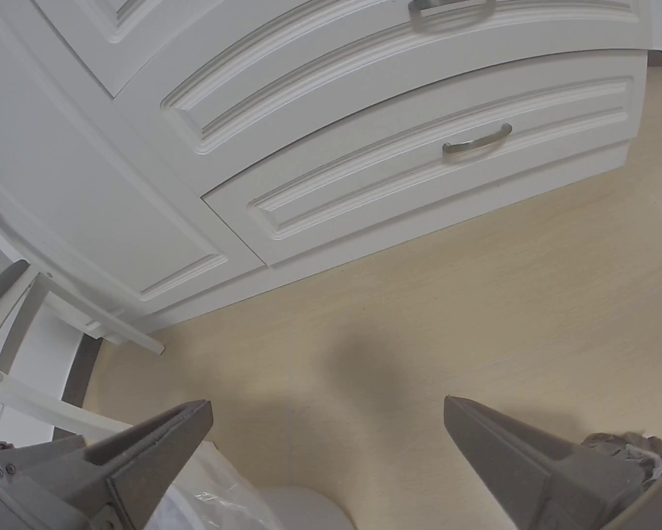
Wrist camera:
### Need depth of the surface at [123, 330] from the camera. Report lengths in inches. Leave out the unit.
20.0

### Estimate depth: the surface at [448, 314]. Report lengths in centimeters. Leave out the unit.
35.9

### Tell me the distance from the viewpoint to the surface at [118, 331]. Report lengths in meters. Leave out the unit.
0.498

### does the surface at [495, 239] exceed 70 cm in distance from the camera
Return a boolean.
false

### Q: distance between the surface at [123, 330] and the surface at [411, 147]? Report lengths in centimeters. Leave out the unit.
73.4

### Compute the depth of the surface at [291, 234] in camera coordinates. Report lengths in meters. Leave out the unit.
0.423

